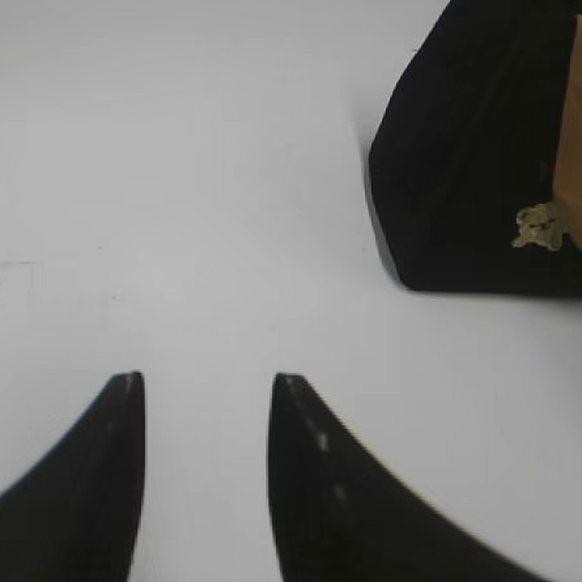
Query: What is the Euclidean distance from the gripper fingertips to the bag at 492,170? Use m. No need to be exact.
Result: Close to 0.30 m.
